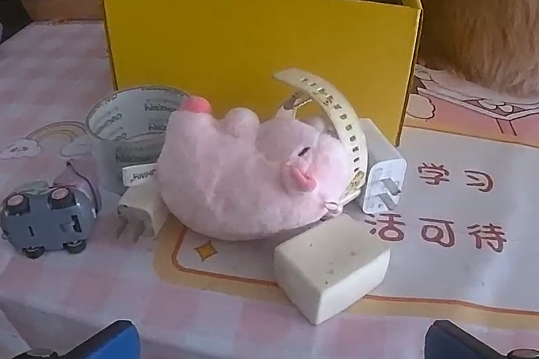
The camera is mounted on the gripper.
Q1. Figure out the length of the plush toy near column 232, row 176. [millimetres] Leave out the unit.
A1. 105

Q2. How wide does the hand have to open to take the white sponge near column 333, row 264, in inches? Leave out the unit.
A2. 2.3

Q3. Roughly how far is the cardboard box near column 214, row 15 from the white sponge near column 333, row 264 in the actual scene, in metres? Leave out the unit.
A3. 0.202

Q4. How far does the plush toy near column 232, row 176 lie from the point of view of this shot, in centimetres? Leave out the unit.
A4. 25.5

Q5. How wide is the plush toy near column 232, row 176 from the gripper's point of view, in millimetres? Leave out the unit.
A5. 65

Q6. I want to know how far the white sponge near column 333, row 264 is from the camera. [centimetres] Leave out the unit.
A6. 25.5

